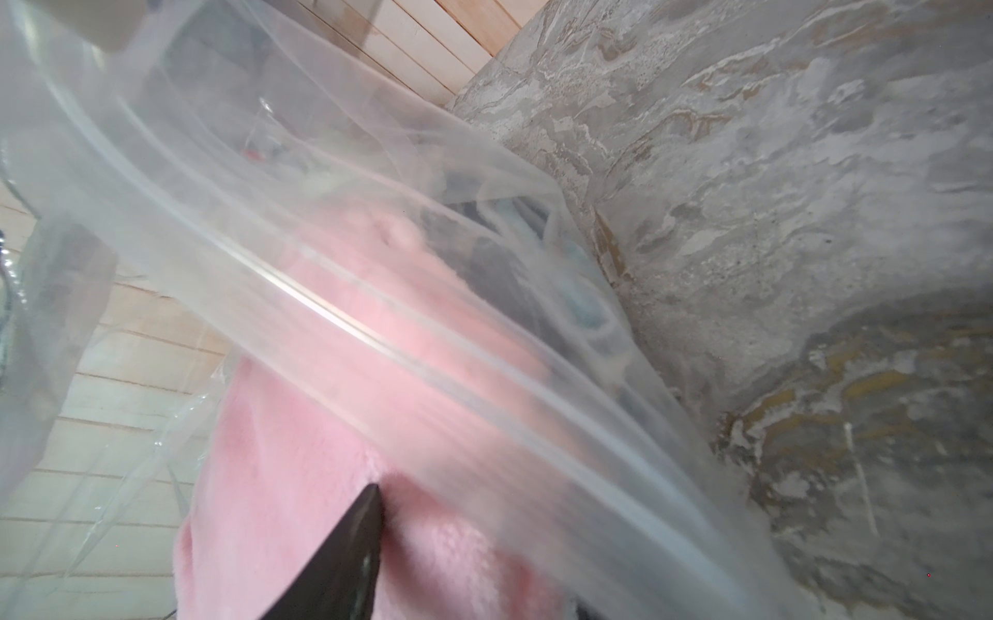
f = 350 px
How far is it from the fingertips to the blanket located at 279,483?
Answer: My estimate: 2.9 inches.
